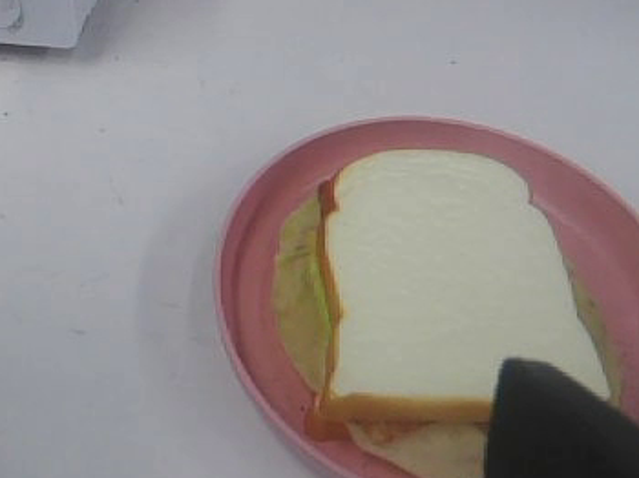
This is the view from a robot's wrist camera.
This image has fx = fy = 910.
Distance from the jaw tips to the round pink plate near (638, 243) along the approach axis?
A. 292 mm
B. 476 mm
A. 292 mm
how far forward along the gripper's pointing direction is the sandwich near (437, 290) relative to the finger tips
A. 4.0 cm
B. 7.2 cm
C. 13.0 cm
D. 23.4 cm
D. 23.4 cm
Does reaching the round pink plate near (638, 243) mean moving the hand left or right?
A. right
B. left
A. right
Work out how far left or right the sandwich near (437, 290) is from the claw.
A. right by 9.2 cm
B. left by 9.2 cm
A. right by 9.2 cm
